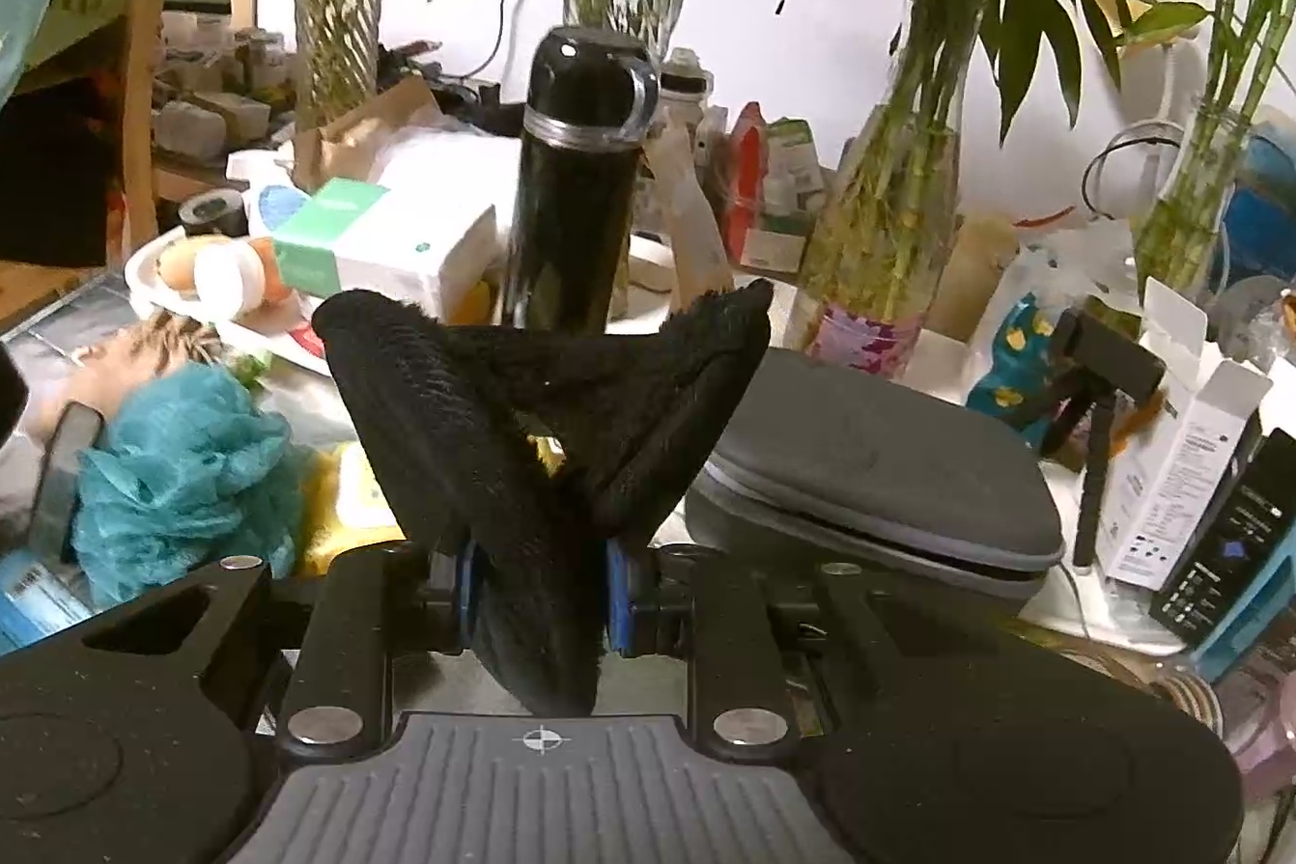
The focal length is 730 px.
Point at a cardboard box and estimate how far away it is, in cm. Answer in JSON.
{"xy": [418, 247], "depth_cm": 45.1}
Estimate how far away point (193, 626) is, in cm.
7.4
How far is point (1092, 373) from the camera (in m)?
0.373
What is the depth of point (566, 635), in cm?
10.5
